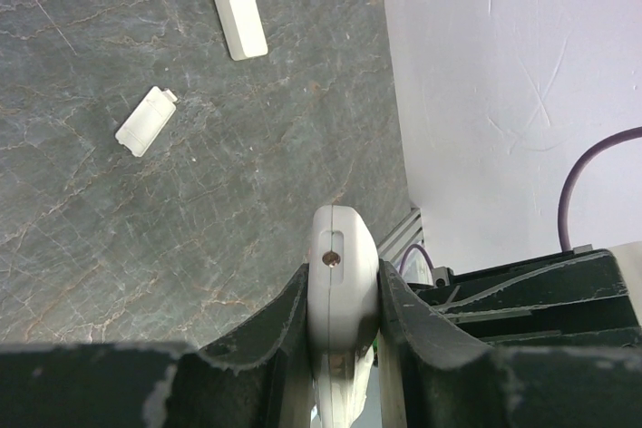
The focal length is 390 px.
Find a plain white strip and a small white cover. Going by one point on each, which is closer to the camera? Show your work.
Plain white strip: at (242, 27), depth ≈ 36.1 cm
Small white cover: at (145, 121), depth ≈ 30.2 cm
Comparison: 30.2 < 36.1
Closer to the camera: small white cover
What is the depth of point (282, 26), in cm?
44.0
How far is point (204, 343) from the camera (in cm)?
35.8
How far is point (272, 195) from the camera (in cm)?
43.3
